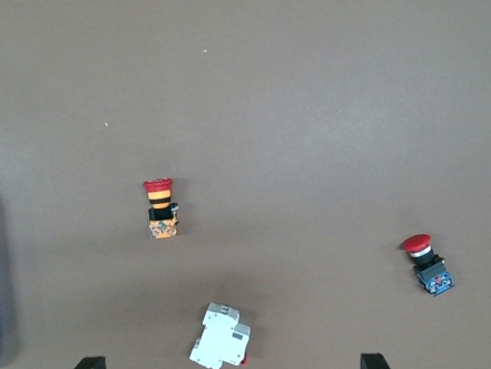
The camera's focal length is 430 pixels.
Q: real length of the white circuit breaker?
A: Around 0.084 m.
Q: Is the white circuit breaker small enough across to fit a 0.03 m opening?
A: No.
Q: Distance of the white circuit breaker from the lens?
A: Around 0.578 m.
